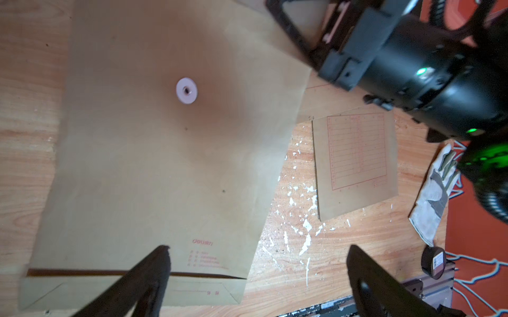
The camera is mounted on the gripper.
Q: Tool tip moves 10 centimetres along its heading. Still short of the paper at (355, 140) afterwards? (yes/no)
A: Yes.
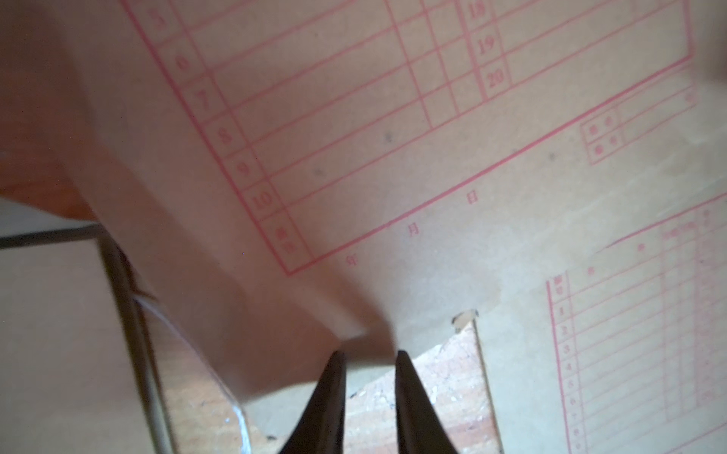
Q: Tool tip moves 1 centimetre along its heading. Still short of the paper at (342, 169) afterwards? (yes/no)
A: Yes.
